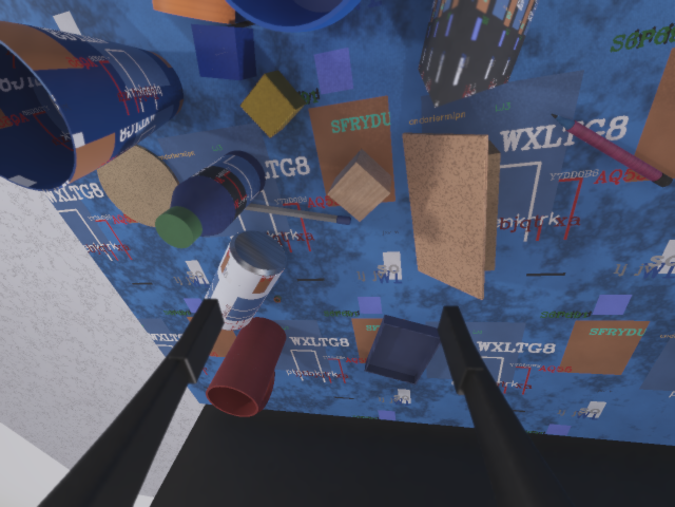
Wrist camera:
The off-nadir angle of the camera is 36 deg.
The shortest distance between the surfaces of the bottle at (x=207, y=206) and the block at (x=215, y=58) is 68 mm.
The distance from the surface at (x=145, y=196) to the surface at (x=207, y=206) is 177 mm.
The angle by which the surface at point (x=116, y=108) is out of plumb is 6 deg.
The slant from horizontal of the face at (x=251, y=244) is 90 deg.
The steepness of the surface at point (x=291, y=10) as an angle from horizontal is 77 deg.
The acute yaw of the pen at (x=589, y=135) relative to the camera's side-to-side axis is 25 deg.
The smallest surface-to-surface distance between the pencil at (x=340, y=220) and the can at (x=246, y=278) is 23 mm.
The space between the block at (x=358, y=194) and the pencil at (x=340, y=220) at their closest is 21 mm.
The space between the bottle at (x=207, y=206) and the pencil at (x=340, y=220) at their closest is 5 mm.
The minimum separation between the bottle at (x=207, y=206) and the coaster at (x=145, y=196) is 55 mm.
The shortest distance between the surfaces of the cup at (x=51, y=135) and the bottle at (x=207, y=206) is 42 mm.
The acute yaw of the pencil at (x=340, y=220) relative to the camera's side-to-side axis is 4 deg.
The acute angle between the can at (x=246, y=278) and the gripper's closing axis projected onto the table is 59 deg.
